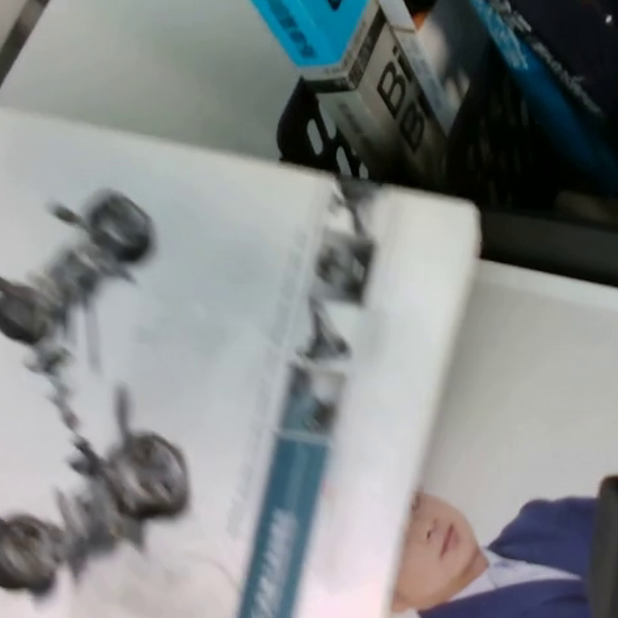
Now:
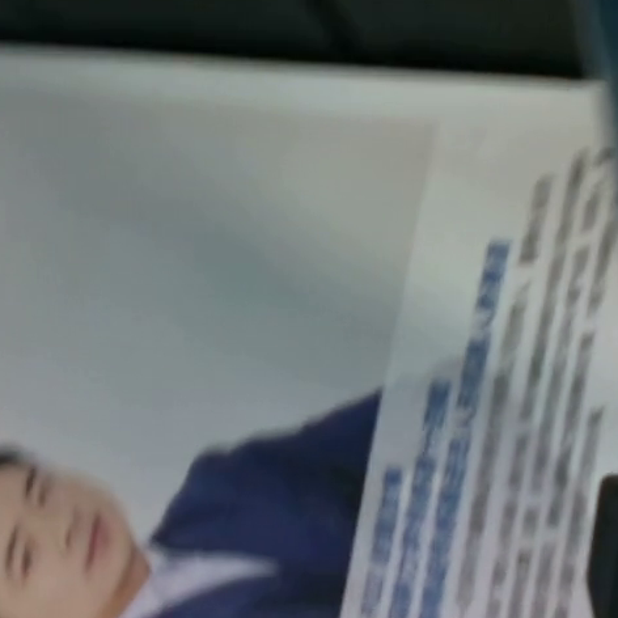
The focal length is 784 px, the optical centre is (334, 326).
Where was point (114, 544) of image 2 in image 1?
[462, 544]
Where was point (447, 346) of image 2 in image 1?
out of view
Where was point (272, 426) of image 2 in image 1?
[585, 491]
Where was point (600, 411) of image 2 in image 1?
out of view
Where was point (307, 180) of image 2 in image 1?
out of view
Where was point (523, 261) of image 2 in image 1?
out of view
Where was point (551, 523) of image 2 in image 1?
out of view
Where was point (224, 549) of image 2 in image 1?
[541, 561]
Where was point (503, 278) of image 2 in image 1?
out of view
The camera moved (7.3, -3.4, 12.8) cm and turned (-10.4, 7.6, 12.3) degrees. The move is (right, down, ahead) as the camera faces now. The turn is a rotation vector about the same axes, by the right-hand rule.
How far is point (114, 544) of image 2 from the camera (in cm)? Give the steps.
Match in image 1: (462, 544)
Lens distortion: small
Corrected for the turn = (462, 544) rotated by (10.4, -7.6, -12.3) degrees = (382, 376)
Shift in x = 382 − 114 = 268 px
Pixels from centre = 382 − 334 = 48 px
Depth = (focal length × move right − pixels from centre × move ahead) / shift = (784 × 7.3 − 48 × 12.8) / 268 = (5723.2 − 614.4) / 268 = 5108.8 / 268 = 19.1 cm
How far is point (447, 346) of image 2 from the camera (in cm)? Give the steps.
Match in image 1: out of view, so can't triangulate
Estimated depth ≈ 16.9 cm
